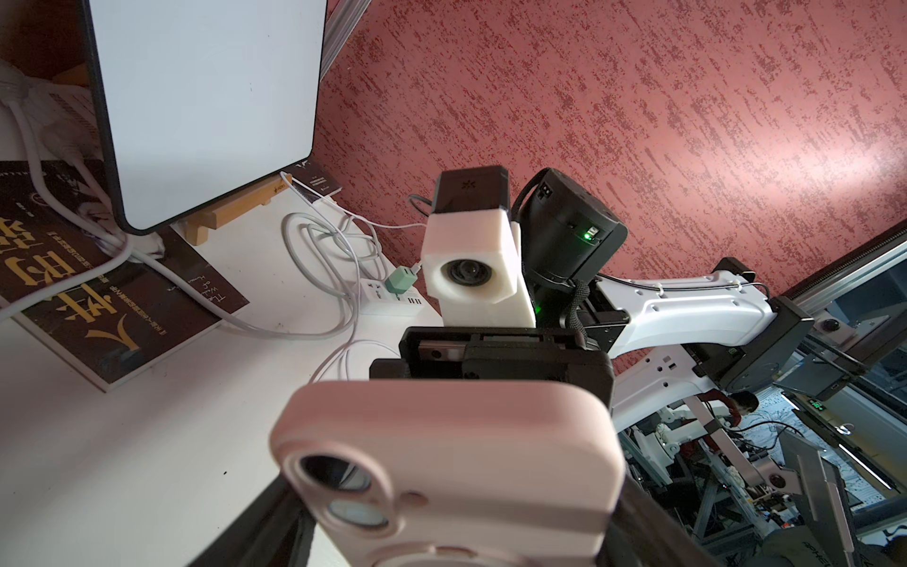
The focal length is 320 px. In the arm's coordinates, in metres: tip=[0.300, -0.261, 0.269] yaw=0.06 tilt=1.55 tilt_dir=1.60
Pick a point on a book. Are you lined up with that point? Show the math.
Book: at (115, 323)
Going straight down, the gripper lands: below the picture
Offset right in the picture ≈ -0.158 m
Offset up in the picture ≈ 0.158 m
Picture right, in the arm's axes = (cos(yaw), sin(yaw)) = (cos(0.06), sin(0.06)) = (0.998, 0.060)
Picture up, in the arm's axes = (-sin(yaw), cos(yaw)) = (-0.060, 0.998)
Move = offset right * picture right + offset up * picture up = -0.158 * (0.998, 0.060) + 0.158 * (-0.060, 0.998) = (-0.167, 0.148) m
Goal = tip + move = (0.300, -0.261) + (-0.167, 0.148) = (0.133, -0.113) m
Length of the move = sqrt((-0.167)^2 + 0.148^2) = 0.223 m
Lined up (within 0.02 m)? 0.223 >= 0.02, so no
